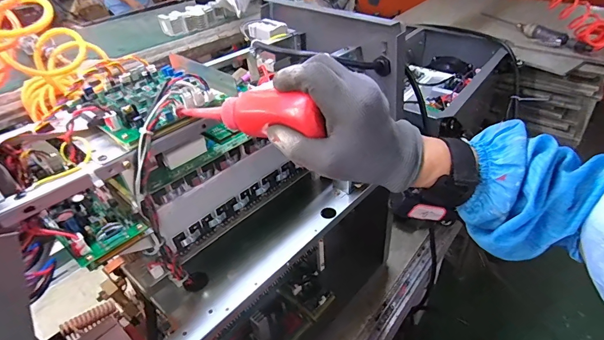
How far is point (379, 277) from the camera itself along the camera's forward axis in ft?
2.696

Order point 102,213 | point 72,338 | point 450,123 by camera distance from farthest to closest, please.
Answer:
1. point 450,123
2. point 72,338
3. point 102,213

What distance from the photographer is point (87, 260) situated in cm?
33.9

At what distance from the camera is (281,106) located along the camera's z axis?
0.301m

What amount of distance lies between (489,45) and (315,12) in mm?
721

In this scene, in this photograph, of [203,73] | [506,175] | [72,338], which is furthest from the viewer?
[72,338]

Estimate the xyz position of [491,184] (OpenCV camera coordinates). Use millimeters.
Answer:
(173, 13, 312)

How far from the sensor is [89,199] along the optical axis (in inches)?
15.39

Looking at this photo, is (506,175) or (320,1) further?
(320,1)

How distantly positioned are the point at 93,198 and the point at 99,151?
59 mm

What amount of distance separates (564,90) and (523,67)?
157 millimetres

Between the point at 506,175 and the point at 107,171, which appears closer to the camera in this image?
the point at 506,175

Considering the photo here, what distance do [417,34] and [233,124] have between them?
1.045m

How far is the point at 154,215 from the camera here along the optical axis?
0.400 metres

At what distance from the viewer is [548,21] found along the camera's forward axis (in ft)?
3.682

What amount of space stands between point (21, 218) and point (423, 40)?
3.891 feet

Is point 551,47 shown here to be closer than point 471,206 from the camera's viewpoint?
No

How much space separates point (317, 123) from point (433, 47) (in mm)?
1071

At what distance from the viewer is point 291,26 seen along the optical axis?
0.646 meters

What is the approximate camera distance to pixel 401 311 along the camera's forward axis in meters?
0.735

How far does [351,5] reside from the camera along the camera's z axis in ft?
4.184

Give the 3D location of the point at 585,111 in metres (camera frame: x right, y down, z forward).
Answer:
(0.951, -0.196, 1.118)

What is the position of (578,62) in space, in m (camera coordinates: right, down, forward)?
(0.860, -0.333, 1.038)
